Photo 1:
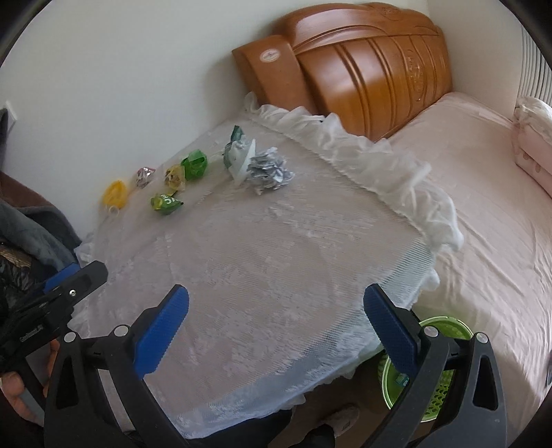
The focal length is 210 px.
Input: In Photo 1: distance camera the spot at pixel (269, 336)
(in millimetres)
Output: 204 millimeters
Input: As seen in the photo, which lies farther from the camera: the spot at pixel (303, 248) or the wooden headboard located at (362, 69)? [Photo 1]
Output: the wooden headboard located at (362, 69)
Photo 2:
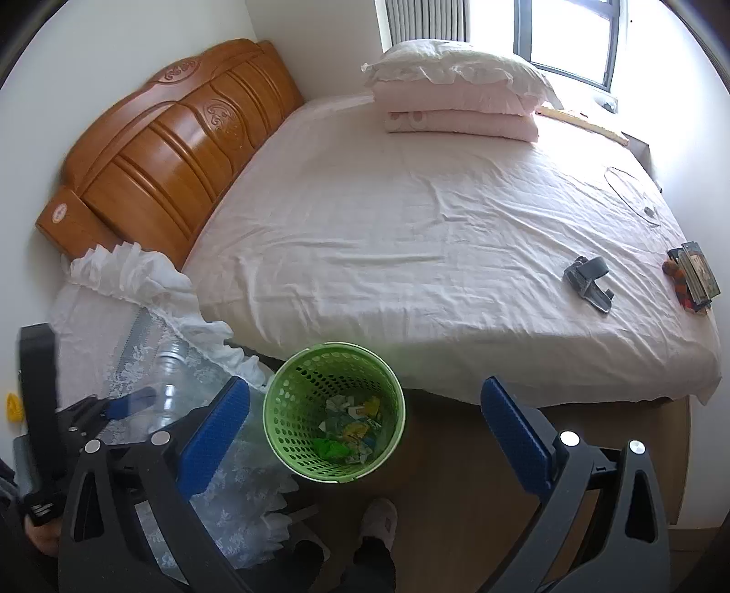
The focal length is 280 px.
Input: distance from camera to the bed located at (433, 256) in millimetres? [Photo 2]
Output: 638 millimeters
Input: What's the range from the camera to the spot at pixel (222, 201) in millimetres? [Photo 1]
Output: 344 millimeters
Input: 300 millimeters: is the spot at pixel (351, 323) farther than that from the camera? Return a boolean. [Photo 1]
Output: false
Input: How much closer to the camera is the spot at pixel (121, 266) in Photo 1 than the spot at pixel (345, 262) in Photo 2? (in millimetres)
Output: 324 millimeters
